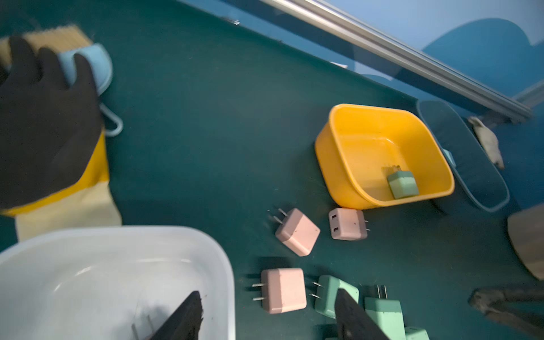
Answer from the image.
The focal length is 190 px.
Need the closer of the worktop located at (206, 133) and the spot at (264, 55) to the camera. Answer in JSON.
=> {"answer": "worktop located at (206, 133)"}
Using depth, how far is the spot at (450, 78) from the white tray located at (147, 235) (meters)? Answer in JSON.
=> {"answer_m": 0.695}
